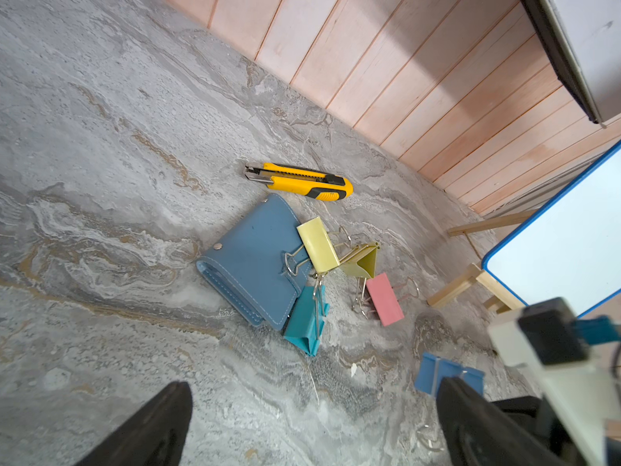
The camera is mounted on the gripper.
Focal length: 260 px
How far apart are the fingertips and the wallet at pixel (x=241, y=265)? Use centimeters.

It's 12 cm.

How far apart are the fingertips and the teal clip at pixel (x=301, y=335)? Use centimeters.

It's 12 cm.

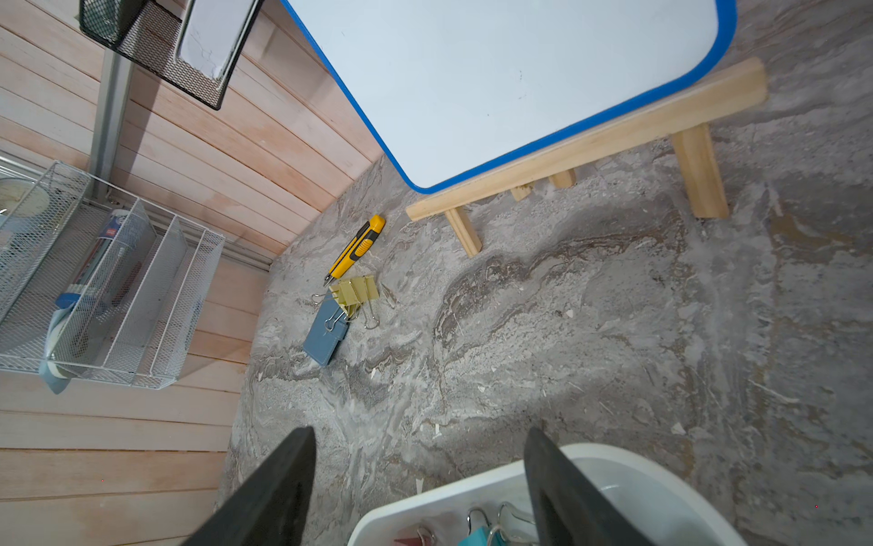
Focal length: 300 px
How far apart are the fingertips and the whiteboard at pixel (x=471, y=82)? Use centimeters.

It's 20 cm.

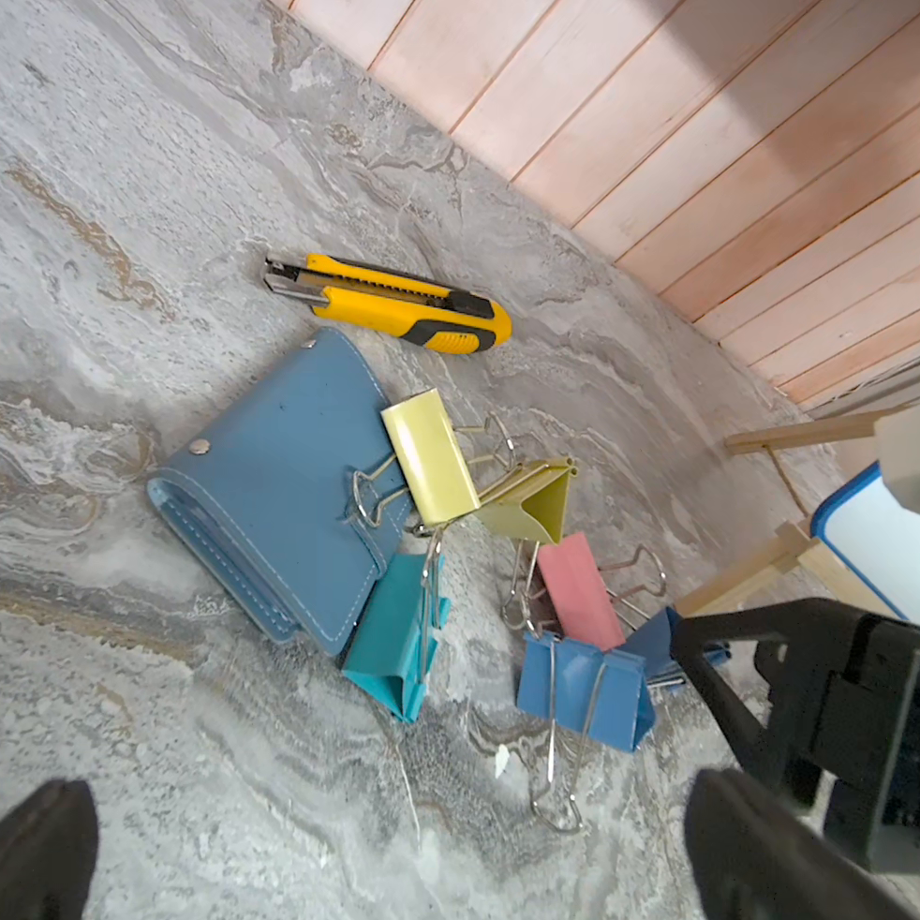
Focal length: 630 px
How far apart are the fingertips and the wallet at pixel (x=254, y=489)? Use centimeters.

It's 12 cm.

